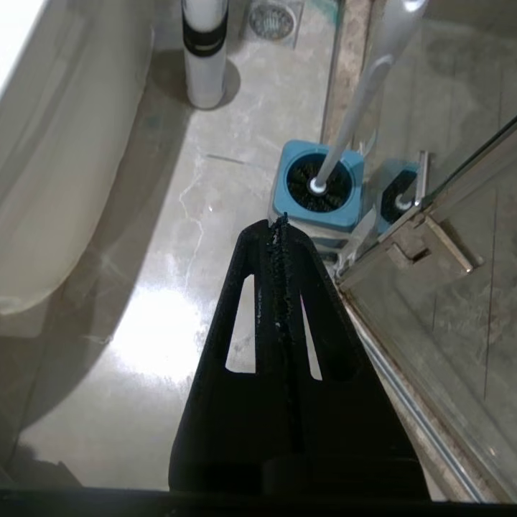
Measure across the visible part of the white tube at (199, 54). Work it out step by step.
Actual size ~ 5.8 cm
Endpoints: (184, 54), (225, 54)
Apparent size = 225 - 184 = 41 px
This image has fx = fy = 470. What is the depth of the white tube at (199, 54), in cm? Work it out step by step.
Depth = focal length * actual size / apparent size = 470 * 5.8 / 41 = 66.5 cm
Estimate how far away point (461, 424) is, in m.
0.604
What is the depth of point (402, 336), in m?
0.635
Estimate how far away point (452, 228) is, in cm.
35.6
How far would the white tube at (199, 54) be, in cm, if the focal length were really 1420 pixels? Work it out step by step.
Depth = focal length * actual size / apparent size = 1420 * 5.8 / 41 = 200.9 cm
